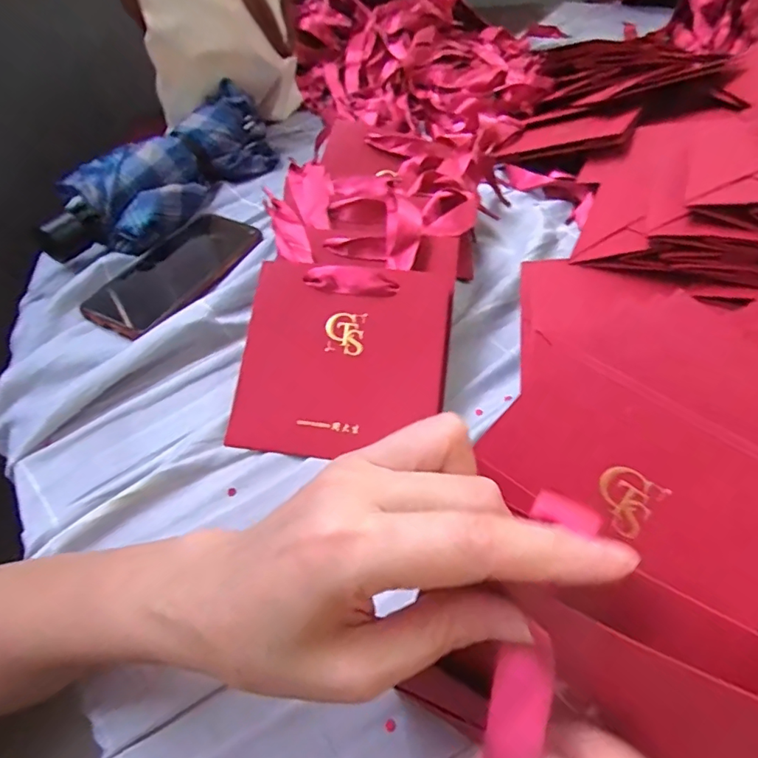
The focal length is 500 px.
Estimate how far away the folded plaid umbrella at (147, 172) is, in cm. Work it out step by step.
Opposite edges: (41, 249), (261, 118)
Physical size ≈ 26.2 cm
Size in pixels = √((261 - 41)² + (249 - 118)²) = 256 px
Depth = focal length · physical size / size in pixels = 500 · 26.2 / 256 = 51.2 cm
